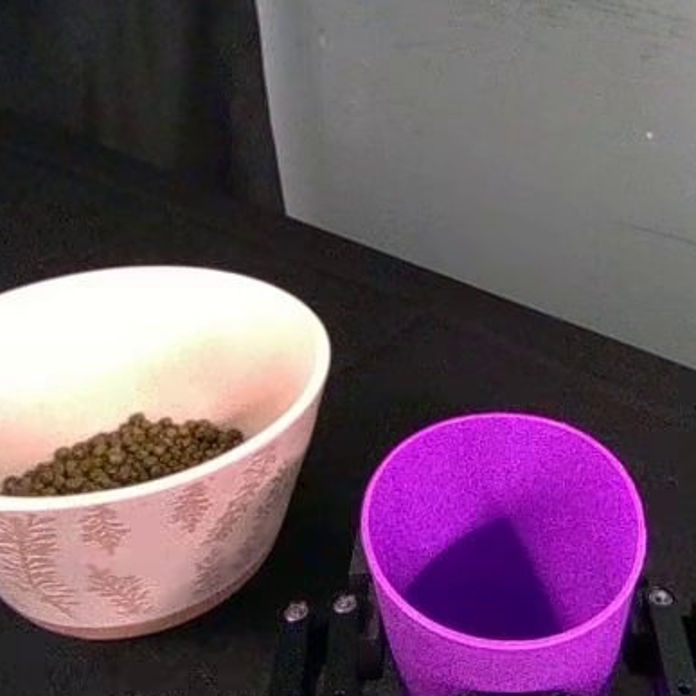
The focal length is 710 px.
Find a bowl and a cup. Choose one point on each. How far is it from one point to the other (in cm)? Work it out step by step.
Bowl: pixel (42, 367), depth ≈ 26.2 cm
Cup: pixel (506, 535), depth ≈ 16.2 cm
Difference across the image ≈ 16.7 cm
Depth difference = 26.2 − 16.2 = 10.0 cm
Distance = √(difference across the image² + depth difference²) = √(16.7² + 10.0²) = 19.5 cm
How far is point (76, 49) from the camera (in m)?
0.790
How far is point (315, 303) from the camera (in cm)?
42.2
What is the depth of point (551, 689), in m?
0.118
